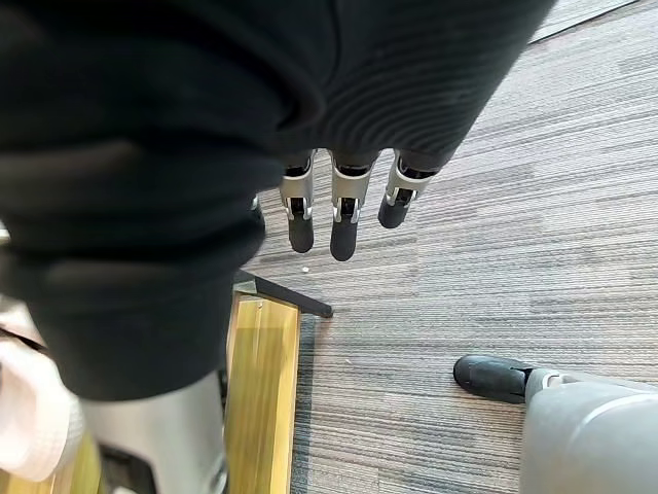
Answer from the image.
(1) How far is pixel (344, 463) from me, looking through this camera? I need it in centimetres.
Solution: Approx. 57.8 cm
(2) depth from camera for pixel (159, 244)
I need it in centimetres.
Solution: Approx. 4.7 cm
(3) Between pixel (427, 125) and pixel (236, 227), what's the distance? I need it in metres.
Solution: Approx. 0.047 m
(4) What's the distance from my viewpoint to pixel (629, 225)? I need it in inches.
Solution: Approx. 18.8 in
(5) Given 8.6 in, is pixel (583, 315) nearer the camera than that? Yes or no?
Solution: No
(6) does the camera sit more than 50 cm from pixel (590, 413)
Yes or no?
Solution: No
